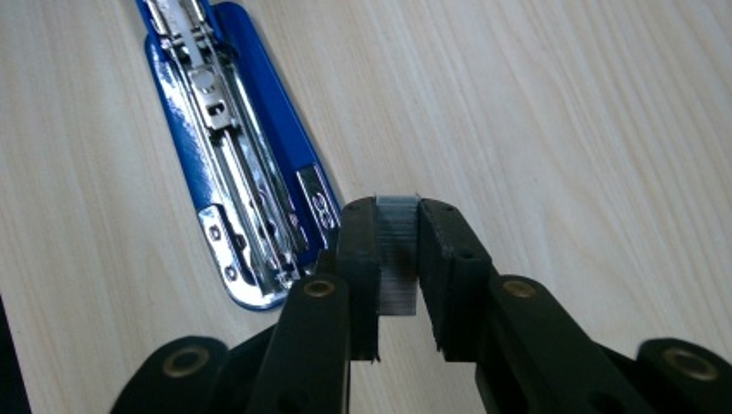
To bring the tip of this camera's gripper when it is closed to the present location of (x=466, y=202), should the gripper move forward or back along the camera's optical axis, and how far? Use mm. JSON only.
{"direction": "forward", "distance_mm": 64}

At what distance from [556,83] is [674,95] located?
0.198 ft

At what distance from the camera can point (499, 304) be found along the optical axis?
6.7cm

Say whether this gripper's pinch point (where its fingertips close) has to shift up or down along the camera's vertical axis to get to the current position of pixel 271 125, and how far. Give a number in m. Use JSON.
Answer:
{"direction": "up", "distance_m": 0.042}

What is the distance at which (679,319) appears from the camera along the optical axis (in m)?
0.175

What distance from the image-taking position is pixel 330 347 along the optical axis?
0.056 metres

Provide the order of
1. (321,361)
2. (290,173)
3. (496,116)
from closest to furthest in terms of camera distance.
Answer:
(321,361)
(290,173)
(496,116)

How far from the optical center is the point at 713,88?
0.188 metres

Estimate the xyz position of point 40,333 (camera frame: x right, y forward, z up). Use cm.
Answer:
(-14.1, 16.2, -5.5)

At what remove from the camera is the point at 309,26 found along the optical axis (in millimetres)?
181

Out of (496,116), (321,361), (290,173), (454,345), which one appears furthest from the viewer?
(496,116)

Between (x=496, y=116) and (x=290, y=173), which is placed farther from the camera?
(x=496, y=116)

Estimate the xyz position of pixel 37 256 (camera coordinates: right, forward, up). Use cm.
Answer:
(-14.5, 16.5, -2.2)

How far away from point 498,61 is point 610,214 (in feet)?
0.301

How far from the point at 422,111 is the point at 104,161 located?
5.85 inches

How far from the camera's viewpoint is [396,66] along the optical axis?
7.13 inches

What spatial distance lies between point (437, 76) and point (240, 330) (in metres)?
0.149

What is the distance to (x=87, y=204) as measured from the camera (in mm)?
168

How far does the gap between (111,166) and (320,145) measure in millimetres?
96

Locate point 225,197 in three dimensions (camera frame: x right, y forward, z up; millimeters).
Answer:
(-57, 153, 4)

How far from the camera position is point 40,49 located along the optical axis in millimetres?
174

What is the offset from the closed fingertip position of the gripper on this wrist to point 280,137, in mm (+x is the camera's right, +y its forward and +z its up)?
(-46, 51, 37)

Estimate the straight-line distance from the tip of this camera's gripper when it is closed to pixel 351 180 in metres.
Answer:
0.067

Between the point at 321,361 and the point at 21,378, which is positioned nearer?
the point at 321,361

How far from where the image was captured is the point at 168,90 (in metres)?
0.158

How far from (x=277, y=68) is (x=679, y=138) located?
20.0 centimetres
